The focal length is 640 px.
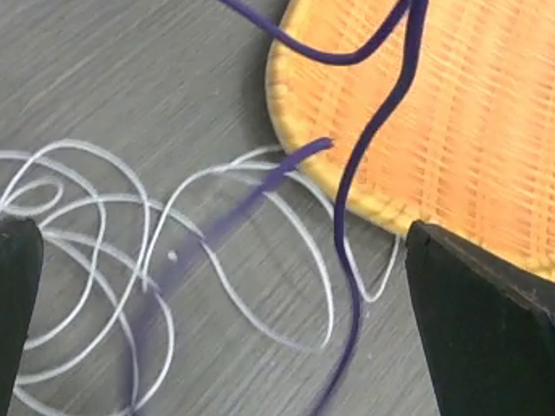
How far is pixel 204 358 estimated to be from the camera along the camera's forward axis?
27.0 cm

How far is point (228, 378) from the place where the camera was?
0.273m

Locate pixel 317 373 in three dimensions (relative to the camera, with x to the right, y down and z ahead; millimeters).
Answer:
(17, 73, 288)

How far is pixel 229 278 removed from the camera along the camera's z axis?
0.924 feet

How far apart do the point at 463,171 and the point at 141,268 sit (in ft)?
0.560

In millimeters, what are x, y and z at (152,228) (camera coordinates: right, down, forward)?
(-54, 9, 273)

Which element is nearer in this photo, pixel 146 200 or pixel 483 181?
pixel 146 200

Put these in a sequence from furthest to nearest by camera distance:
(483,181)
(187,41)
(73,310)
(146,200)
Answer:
1. (483,181)
2. (187,41)
3. (146,200)
4. (73,310)

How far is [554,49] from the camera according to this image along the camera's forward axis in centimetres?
36.8

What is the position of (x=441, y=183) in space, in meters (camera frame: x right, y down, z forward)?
(0.081, -0.013, 0.320)

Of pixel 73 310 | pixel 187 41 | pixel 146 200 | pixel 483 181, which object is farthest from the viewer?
pixel 483 181

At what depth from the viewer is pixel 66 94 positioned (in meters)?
0.270

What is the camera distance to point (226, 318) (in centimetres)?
27.7

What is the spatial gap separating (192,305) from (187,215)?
0.039 metres

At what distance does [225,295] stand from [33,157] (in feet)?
0.331

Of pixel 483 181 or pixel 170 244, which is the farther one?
pixel 483 181

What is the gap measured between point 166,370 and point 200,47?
14.8 cm

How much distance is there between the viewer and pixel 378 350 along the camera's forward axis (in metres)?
0.301

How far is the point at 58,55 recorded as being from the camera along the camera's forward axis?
0.271m

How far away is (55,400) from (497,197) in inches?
9.06

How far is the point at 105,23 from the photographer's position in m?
0.283

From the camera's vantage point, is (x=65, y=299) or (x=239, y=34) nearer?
(x=65, y=299)

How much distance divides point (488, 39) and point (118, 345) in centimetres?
25.7
